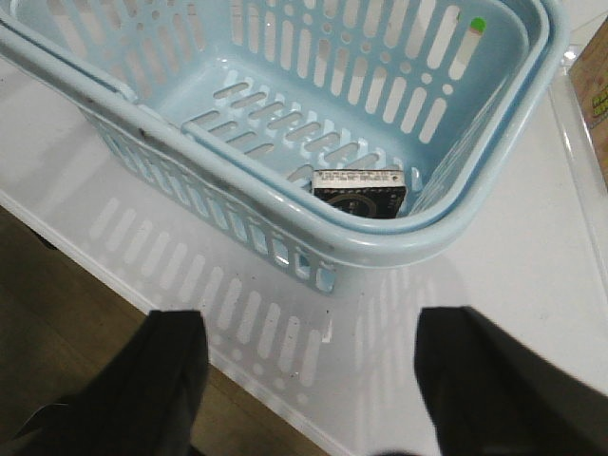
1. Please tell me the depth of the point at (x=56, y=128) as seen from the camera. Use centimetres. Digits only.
44.6
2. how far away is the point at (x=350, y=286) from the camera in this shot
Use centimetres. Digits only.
34.4
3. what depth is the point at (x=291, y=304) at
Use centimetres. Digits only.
38.0
